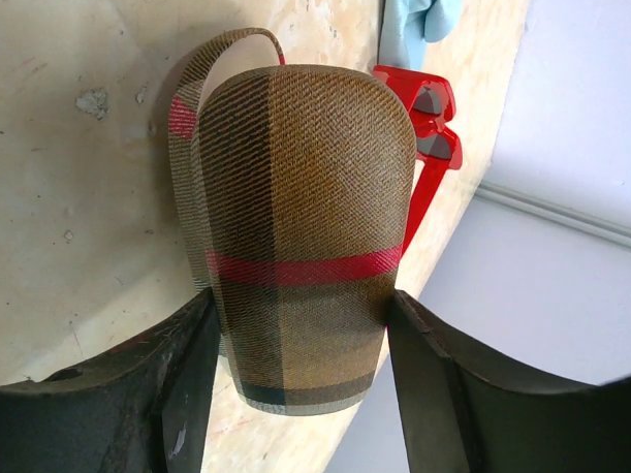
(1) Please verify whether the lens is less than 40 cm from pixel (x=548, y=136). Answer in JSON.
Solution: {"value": false}
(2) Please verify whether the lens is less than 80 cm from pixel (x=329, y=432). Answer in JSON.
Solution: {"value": true}
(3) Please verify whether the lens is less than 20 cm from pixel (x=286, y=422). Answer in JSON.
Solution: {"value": false}
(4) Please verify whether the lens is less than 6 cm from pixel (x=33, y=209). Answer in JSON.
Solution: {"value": false}
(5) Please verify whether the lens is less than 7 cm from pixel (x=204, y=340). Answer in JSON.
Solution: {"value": false}
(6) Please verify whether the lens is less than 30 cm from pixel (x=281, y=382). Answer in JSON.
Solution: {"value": true}
